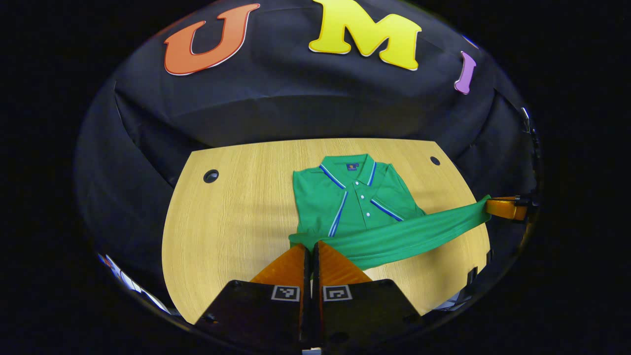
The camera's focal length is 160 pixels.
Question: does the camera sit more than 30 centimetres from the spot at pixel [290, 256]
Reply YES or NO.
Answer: NO

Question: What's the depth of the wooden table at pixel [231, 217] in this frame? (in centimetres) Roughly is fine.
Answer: 33 centimetres.

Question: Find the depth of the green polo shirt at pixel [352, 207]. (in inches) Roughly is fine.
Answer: Estimated at 14 inches.

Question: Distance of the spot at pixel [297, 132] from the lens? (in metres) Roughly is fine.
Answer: It's roughly 0.49 metres from the lens.

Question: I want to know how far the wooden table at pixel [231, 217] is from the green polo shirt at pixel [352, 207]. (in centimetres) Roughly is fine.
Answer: 29 centimetres or so.

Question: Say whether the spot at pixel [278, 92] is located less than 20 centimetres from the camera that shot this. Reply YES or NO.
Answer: NO

